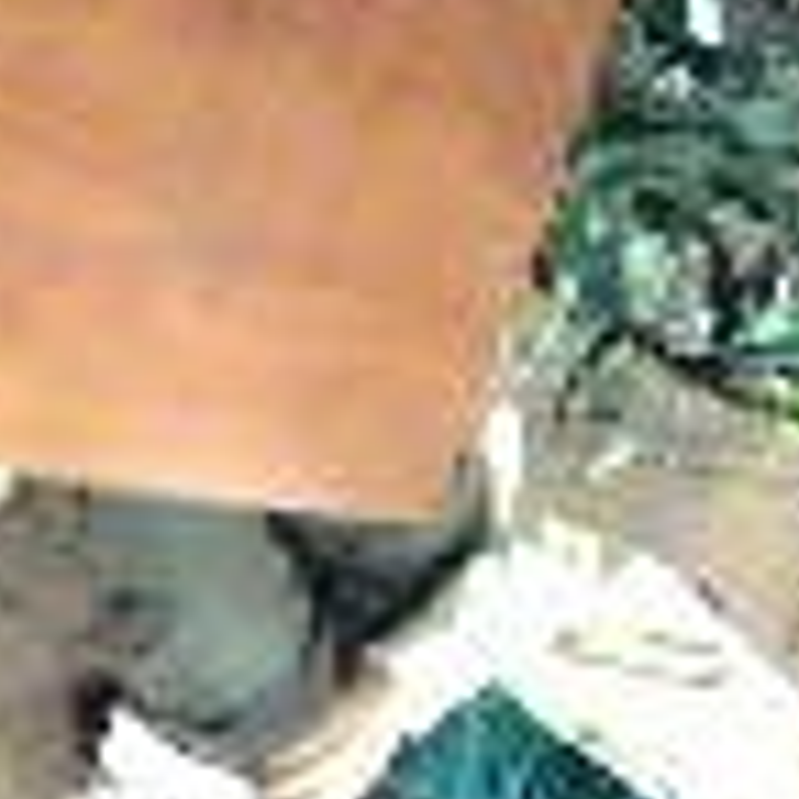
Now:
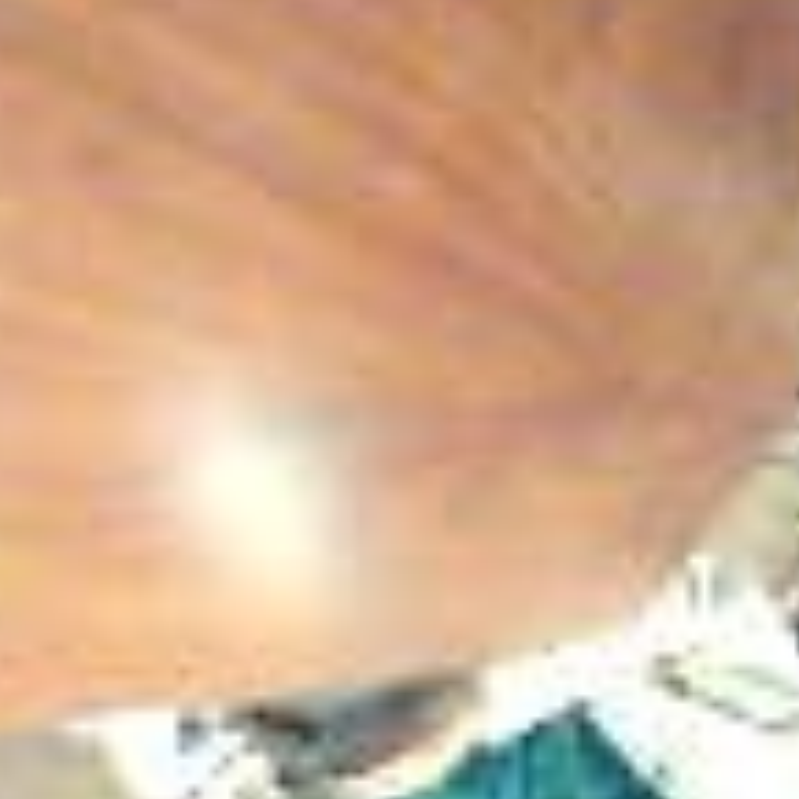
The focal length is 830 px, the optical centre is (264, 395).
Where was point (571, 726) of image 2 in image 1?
[491, 705]
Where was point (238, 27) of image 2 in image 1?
out of view
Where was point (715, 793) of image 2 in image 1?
[646, 749]
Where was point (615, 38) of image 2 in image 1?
[117, 2]
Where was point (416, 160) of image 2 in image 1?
out of view
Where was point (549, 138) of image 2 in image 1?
[82, 62]
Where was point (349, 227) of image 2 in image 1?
out of view
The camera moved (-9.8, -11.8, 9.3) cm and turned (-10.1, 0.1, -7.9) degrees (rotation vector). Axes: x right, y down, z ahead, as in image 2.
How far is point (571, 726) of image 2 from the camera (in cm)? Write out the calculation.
Same point in image 1: (491, 705)
Lens distortion: too large to triangulate
Depth: about 75.0 cm
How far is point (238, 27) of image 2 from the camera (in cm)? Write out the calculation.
Same point in image 1: out of view, so can't triangulate
Depth: about 10.5 cm
